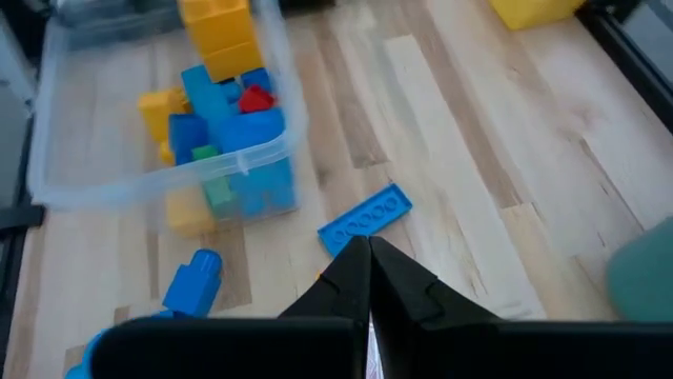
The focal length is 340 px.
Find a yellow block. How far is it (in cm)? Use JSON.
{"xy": [527, 16], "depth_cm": 43.8}
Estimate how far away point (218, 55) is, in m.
0.371
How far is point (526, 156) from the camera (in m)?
0.381
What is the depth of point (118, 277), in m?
0.343
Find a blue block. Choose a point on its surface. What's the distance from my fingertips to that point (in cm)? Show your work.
Where the fingertips would meet: at (369, 249), depth ≈ 10.9 cm
Blue block: at (386, 205), depth ≈ 35.0 cm
Forward = object depth - fingertip depth = 35.0 - 10.9 = 24.1 cm
Right of the fingertips ≈ 4.0 cm
Down from the fingertips ≈ -0.3 cm
Distance = √(forward² + right² + down²) = √(24.1² + 4.0² + (-0.3)²) = 24.4 cm
